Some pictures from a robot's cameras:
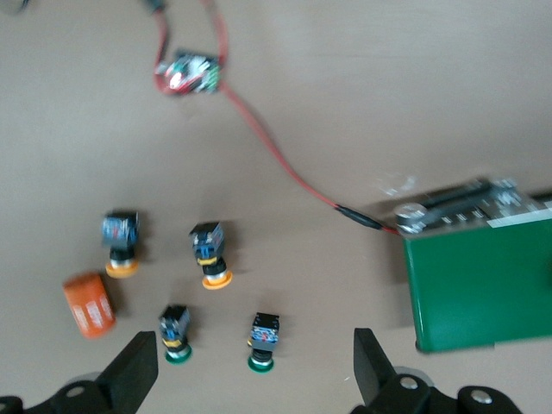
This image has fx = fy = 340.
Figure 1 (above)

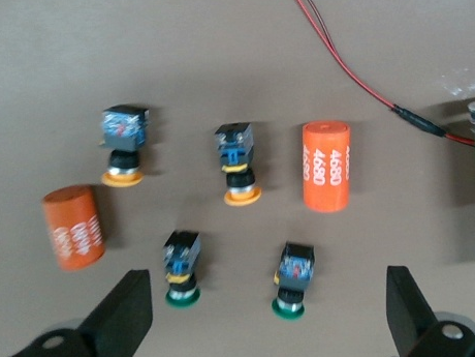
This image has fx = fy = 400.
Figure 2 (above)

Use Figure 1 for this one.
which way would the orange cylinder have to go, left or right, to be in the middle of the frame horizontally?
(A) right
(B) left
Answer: (A)
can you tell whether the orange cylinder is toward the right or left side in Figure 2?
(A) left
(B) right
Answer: (B)
